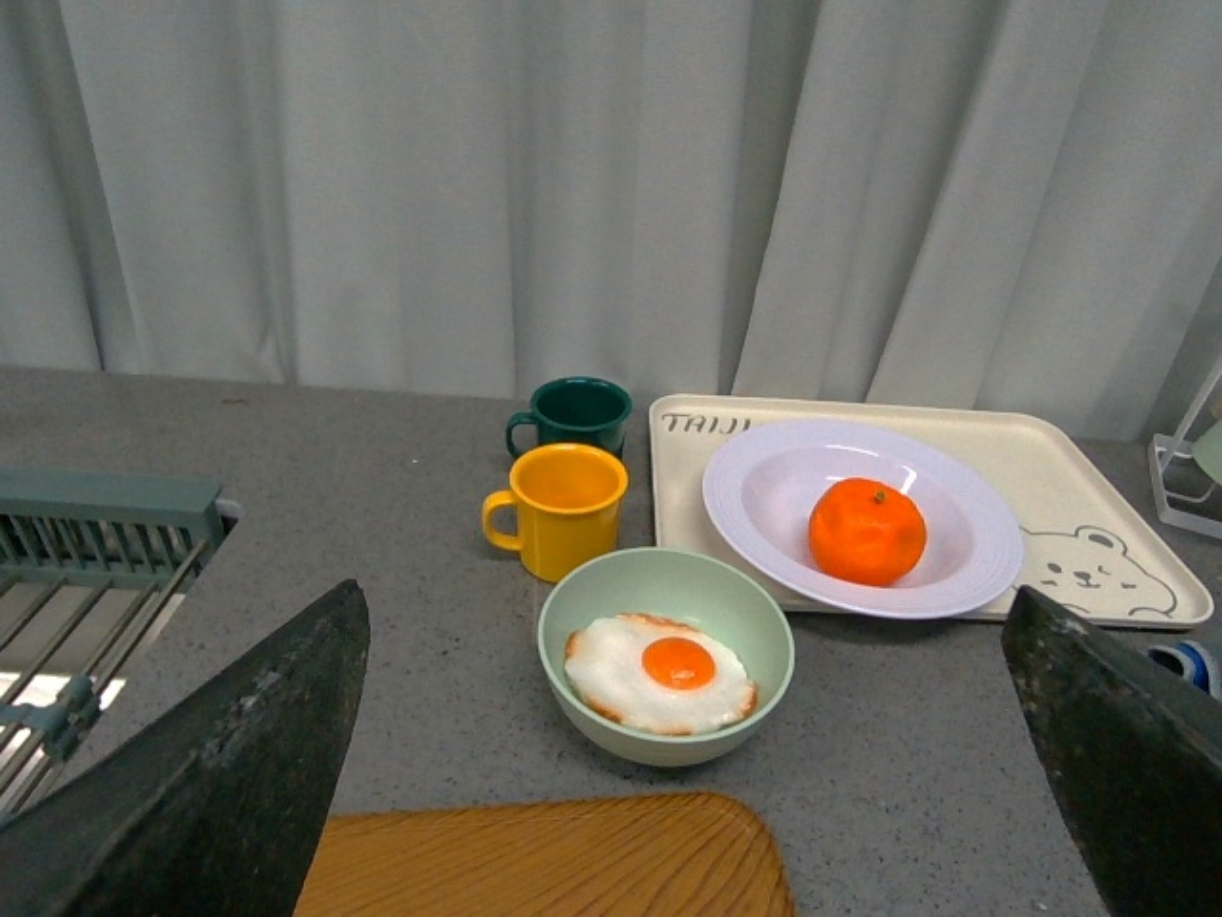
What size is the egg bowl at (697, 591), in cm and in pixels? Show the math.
Real size ≈ 13.2 cm
Edges: (541, 656), (793, 656)
Size in the image = 793 − 541 = 252 px
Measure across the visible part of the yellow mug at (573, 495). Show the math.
Real size ≈ 9.2 cm
Edges: (521, 560), (606, 454)
Size in the image = √((606 − 521)² + (560 − 454)²) = 136 px
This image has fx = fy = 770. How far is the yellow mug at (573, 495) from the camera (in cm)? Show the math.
Distance from the camera = focal length × real size ÷ size in the image = 770 × 9.2 ÷ 136 = 52.1 cm
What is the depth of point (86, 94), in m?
0.578
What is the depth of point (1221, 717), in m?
0.073
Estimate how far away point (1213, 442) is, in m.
0.608
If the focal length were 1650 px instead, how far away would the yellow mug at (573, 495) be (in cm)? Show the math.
Distance from the camera = focal length × real size ÷ size in the image = 1650 × 9.2 ÷ 136 = 111.6 cm
